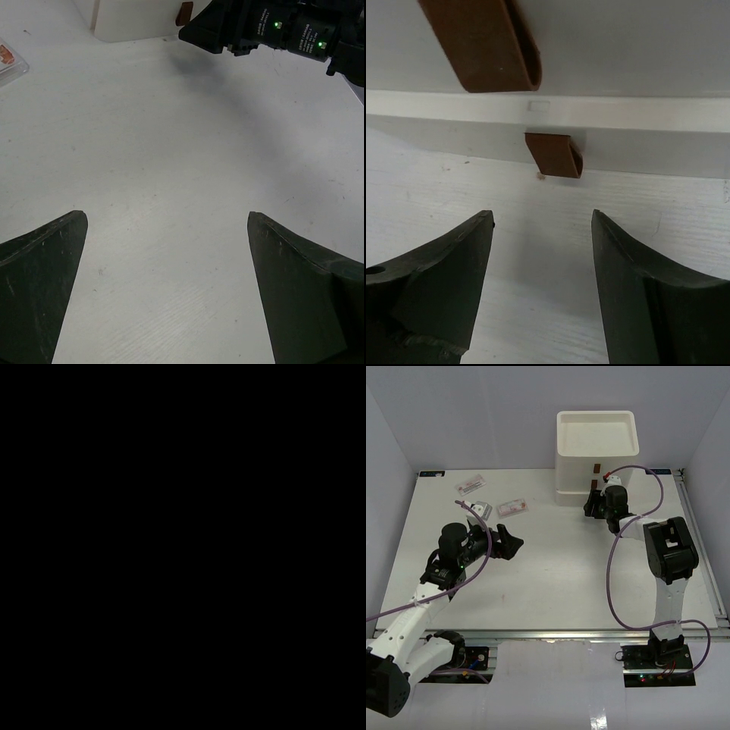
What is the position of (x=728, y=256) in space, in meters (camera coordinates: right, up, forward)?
(0.093, -0.038, 0.149)

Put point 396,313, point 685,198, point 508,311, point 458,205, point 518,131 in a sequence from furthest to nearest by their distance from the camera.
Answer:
1. point 458,205
2. point 508,311
3. point 685,198
4. point 518,131
5. point 396,313

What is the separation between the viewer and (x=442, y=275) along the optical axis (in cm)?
8.5

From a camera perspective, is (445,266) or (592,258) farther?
(592,258)

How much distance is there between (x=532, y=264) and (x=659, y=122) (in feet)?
0.383

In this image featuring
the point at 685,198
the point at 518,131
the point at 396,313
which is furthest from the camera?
the point at 685,198

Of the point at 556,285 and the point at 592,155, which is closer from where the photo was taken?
the point at 592,155

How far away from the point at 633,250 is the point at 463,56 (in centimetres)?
7.4

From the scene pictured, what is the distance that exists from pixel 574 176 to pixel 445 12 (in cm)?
9.9

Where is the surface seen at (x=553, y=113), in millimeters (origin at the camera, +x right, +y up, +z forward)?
(2, 25, 110)

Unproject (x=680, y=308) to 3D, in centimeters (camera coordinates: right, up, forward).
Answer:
(2.2, -2.1, 4.9)

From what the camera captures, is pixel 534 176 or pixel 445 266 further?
pixel 534 176

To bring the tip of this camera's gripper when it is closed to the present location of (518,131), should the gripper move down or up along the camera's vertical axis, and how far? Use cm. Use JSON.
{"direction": "up", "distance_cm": 4.0}

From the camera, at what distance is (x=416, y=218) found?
211 millimetres

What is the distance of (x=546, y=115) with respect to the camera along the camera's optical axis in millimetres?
111

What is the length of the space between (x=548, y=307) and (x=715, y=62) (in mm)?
148

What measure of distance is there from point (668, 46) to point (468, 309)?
108mm

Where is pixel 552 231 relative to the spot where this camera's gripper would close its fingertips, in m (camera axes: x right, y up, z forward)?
(0.006, -0.011, 0.031)

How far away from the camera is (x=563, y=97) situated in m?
0.109

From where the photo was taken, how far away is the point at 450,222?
202 millimetres

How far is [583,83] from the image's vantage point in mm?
97

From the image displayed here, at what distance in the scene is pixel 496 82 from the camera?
0.079 meters

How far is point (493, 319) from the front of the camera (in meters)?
0.181

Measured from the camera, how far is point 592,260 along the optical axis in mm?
170

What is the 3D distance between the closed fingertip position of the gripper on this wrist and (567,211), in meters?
0.033

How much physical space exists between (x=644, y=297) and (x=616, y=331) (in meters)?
0.038

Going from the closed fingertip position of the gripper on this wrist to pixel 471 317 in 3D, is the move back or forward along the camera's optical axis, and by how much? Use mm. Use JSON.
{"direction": "back", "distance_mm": 33}
